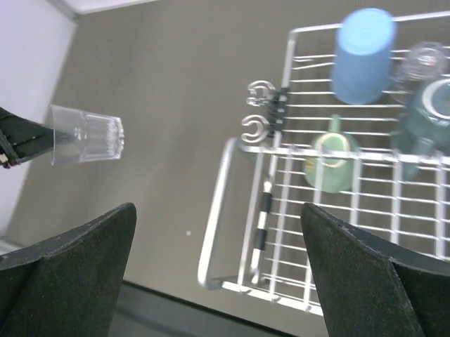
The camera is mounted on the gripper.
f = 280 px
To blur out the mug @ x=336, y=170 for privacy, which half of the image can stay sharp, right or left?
left
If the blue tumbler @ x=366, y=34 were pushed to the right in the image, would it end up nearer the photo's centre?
no
